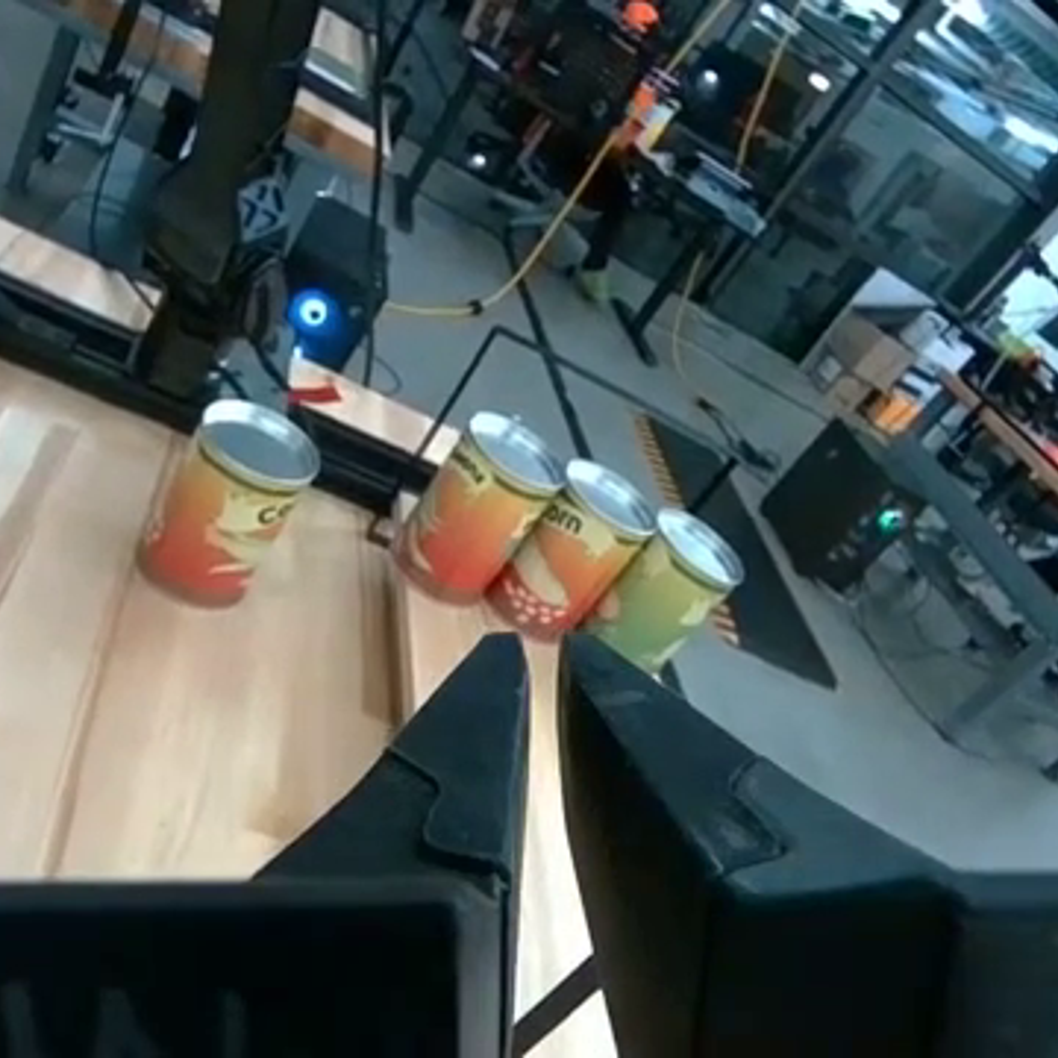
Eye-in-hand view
A curtain drawn across the picture starting from the right side would cover which first, the red-orange can at pixel <492, 489> or the green can at pixel <683, 574>? Answer: the green can
Suppose the camera faces due south. Is the red-orange can at pixel <492, 489> on the west or east side of the green can at pixel <683, 574>? Answer: east
